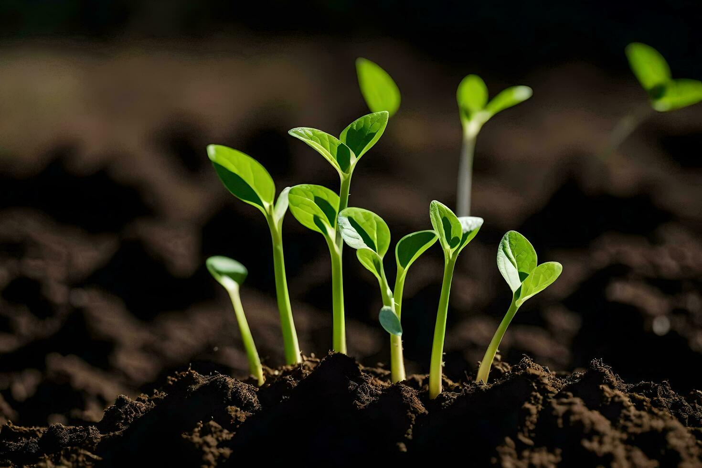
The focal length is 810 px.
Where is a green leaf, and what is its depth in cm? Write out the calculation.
Pixel: (243, 175)
Endpoints: (207, 145), (271, 203)
Size in the image = √((271 − 207)² + (203 − 145)²) = 86 px
Physical size ≈ 2.3 cm
Distance = focal length × physical size ÷ size in the image = 810 × 2.3 ÷ 86 = 21.7 cm
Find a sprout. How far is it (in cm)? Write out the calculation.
Pixel: (262, 197)
Endpoints: (239, 151), (300, 361)
Size in the image = √((300 − 239)² + (361 − 151)²) = 219 px
Physical size ≈ 5.9 cm
Distance = focal length × physical size ÷ size in the image = 810 × 5.9 ÷ 219 = 21.8 cm
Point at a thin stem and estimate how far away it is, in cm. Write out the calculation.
Pixel: (283, 297)
Endpoints: (271, 214), (292, 363)
Size in the image = √((292 − 271)² + (363 − 214)²) = 150 px
Physical size ≈ 4.4 cm
Distance = focal length × physical size ÷ size in the image = 810 × 4.4 ÷ 150 = 23.8 cm
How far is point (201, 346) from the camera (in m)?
0.280
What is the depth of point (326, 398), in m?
0.212
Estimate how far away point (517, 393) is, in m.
0.206
